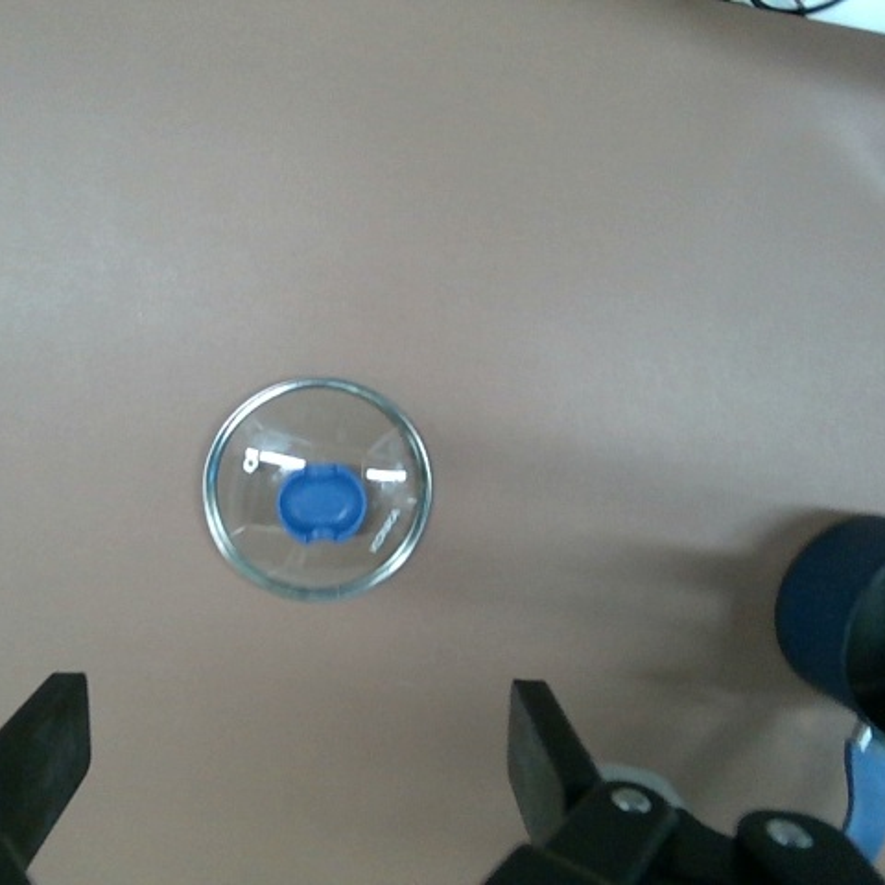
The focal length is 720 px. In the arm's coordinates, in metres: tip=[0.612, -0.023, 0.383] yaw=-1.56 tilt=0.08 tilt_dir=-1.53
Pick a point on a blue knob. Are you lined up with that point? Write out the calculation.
Blue knob: pixel (321, 498)
Where the gripper would land: (294, 500)
Error right in the image ≈ 0.019 m
Error up in the image ≈ 0.001 m
Image right, in the arm's axes = (cos(yaw), sin(yaw)) = (cos(-1.56), sin(-1.56)) = (0.011, -1.000)
Image up, in the arm's axes = (-sin(yaw), cos(yaw)) = (1.000, 0.011)
Move = error right × image right + error up × image up = 0.019 × (0.011, -1.000) + 0.001 × (1.000, 0.011) = (0.001, -0.019) m
Goal = tip + move = (0.612, -0.023) + (0.001, -0.019) = (0.613, -0.042) m
Distance to move = √(0.001² + (-0.019)²) = 0.019 m
Lined up (within 0.02 m)? 0.019 < 0.02, so yes
